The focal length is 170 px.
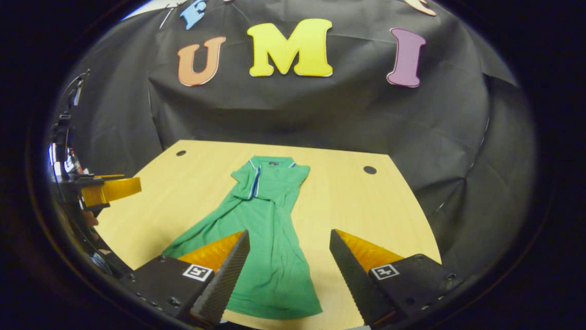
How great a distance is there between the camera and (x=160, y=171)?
518 mm

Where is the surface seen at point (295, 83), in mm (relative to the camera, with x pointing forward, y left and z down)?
(575, -11, -366)

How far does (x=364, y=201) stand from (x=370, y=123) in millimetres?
379

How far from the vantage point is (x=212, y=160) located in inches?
23.86

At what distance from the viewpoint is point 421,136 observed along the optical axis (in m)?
0.545

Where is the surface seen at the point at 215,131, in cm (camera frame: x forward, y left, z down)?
(79.2, 41.8, -20.3)

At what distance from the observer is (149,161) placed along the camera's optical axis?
0.725 meters

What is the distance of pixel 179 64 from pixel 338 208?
1061 millimetres

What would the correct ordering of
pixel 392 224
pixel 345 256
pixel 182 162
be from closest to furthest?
pixel 345 256 < pixel 392 224 < pixel 182 162

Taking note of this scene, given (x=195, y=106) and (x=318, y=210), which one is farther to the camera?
(x=195, y=106)

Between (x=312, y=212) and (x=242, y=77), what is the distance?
658mm

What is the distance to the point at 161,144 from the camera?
84.2cm

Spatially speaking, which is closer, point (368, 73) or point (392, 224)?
point (392, 224)

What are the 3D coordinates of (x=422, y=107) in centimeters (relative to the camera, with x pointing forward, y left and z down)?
(48.6, -55.1, -27.1)

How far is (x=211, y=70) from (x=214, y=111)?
9.42 inches

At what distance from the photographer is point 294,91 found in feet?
1.959

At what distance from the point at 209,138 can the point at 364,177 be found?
0.810 m

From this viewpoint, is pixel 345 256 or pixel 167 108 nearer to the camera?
pixel 345 256

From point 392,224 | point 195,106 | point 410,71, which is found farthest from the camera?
point 195,106

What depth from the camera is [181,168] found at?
1.796 feet

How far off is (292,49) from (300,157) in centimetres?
50.3

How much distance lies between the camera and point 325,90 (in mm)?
569

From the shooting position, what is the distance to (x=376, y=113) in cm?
58.0
